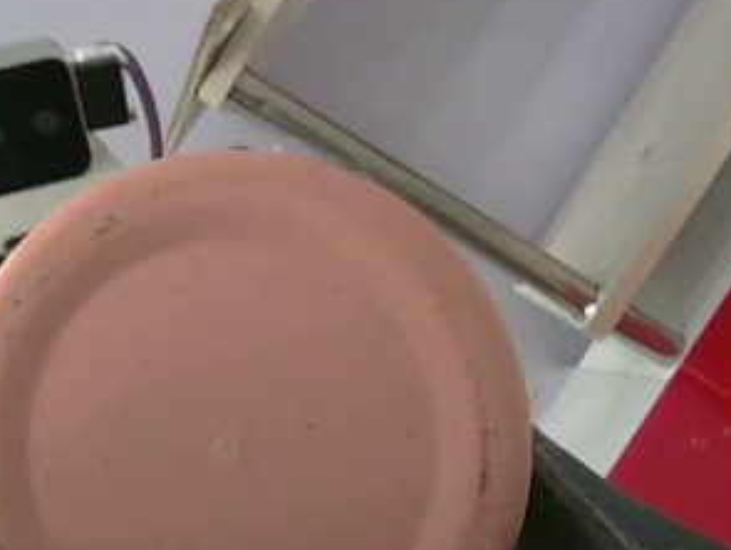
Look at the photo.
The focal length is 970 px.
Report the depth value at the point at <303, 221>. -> 9.9 cm
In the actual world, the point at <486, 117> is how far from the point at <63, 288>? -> 74.2 cm
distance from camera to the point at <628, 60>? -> 81.8 cm
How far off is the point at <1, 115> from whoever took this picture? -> 29.0 cm
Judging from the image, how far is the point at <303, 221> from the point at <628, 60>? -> 77.1 cm
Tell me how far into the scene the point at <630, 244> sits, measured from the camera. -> 63.6 cm
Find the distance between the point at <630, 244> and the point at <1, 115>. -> 44.5 cm
